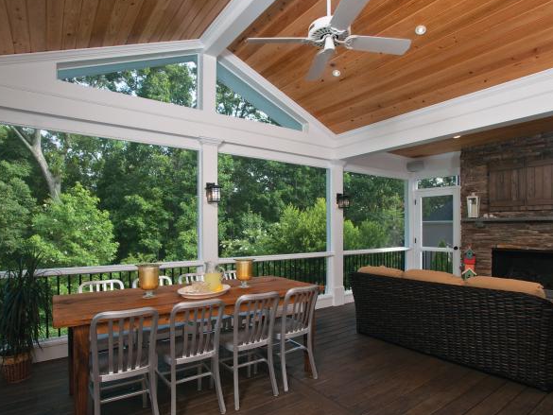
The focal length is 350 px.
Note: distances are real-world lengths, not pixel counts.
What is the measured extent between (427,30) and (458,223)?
4.52 metres

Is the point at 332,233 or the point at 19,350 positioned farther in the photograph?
the point at 332,233

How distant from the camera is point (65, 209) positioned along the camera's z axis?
3.96 metres

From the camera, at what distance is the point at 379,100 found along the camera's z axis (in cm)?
494

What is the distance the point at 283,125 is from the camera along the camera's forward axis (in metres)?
5.76

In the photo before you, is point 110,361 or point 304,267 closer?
point 110,361

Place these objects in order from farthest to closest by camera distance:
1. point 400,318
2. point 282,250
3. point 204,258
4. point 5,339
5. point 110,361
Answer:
point 282,250, point 204,258, point 400,318, point 5,339, point 110,361

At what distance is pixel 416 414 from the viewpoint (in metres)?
2.67

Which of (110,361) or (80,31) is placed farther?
(80,31)

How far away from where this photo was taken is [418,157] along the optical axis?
7649mm

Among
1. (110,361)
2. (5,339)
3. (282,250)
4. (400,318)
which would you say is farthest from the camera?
(282,250)

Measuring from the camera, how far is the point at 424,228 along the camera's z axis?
25.1 feet

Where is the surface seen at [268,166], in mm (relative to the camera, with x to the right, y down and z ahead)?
(-123, -673, 5759)

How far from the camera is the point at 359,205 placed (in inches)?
279

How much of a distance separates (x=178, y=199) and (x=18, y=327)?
2.20 metres

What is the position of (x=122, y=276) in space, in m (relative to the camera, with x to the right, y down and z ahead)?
(-1.92, 0.86, 4.39)

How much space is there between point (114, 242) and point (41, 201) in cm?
89

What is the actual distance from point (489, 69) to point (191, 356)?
4216mm

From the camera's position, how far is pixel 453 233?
23.3 feet

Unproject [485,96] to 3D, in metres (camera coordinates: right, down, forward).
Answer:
(2.50, -1.32, 4.10)

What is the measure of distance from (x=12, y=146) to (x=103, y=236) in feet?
4.33

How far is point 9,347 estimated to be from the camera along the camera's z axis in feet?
10.6

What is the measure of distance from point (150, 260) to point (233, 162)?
5.99 feet
